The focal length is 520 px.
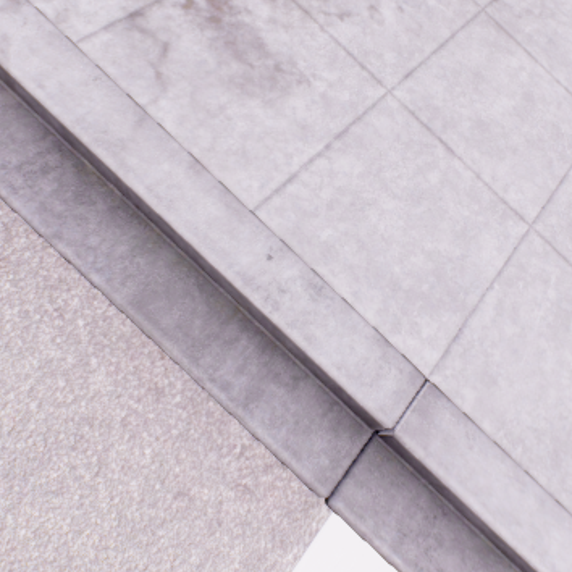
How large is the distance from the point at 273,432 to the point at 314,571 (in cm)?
65

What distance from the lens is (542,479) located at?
267 centimetres

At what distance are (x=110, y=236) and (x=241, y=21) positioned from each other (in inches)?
57.7

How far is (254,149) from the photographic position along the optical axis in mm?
2790

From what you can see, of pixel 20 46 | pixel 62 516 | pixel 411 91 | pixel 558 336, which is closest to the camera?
pixel 62 516

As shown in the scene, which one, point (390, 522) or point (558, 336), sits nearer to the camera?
point (390, 522)

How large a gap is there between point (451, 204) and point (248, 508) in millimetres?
1945

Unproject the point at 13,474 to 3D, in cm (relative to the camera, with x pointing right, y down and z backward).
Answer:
(-110, 76, -246)

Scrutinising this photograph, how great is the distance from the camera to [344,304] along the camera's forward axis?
265 centimetres

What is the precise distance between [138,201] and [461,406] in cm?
195

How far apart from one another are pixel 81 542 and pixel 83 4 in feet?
8.48

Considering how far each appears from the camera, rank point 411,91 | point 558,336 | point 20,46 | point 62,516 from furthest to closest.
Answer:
point 411,91 > point 558,336 > point 20,46 > point 62,516

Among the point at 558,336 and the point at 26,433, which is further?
the point at 558,336

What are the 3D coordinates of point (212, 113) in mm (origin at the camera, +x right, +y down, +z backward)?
(-383, -938, -2791)

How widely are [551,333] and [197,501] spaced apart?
6.86ft

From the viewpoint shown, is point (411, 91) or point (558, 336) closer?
point (558, 336)

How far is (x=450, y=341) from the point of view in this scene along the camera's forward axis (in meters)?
2.75

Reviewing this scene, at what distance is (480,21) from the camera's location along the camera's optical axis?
11.4 feet

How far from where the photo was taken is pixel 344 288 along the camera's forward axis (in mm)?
2701

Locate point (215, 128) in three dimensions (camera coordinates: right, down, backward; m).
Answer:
(-0.36, -0.85, -2.77)

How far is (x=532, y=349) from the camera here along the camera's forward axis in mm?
2854

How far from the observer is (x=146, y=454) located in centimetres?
258

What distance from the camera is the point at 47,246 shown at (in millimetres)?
2712
